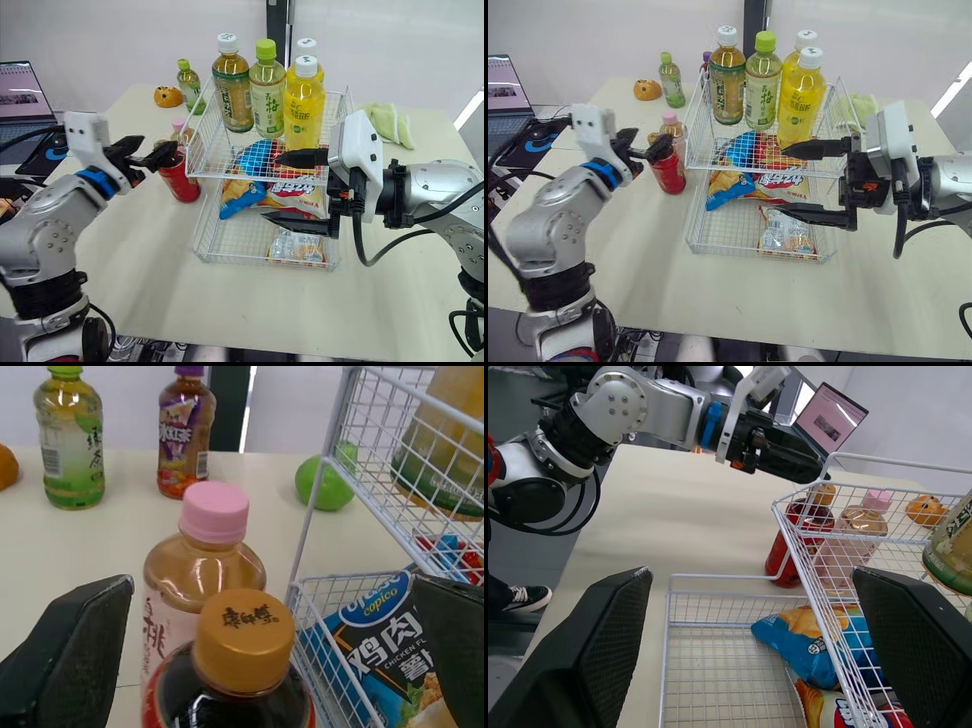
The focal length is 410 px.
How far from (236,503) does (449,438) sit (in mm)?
101

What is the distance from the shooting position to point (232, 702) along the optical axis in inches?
4.87

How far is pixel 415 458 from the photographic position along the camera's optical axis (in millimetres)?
203

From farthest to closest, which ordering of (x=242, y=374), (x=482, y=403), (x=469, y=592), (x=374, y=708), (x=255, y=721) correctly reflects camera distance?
(x=242, y=374) → (x=374, y=708) → (x=482, y=403) → (x=255, y=721) → (x=469, y=592)

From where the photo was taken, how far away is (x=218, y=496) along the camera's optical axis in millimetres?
179

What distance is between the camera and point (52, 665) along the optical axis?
0.061m

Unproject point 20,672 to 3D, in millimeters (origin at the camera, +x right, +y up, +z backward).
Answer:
(-33, -19, -60)

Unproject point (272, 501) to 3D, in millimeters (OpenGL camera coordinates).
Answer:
(39, 57, -513)

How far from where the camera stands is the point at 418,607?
0.323 feet

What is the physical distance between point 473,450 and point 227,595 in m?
0.129

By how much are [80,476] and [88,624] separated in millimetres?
384

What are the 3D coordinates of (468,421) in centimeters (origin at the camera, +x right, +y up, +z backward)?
(8.0, 4.4, -14.2)

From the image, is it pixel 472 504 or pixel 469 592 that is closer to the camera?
pixel 469 592

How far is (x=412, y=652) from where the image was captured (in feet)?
0.712

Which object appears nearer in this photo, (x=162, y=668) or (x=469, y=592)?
(x=469, y=592)

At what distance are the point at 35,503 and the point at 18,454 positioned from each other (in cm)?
12.7

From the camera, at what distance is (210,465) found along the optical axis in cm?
57.1

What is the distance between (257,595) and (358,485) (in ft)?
0.375

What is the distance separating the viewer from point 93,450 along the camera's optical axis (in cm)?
41.4

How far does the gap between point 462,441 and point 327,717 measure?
18.4cm

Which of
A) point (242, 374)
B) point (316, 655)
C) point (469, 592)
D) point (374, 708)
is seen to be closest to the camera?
point (469, 592)

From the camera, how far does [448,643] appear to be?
8.4cm

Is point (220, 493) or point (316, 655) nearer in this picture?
point (220, 493)
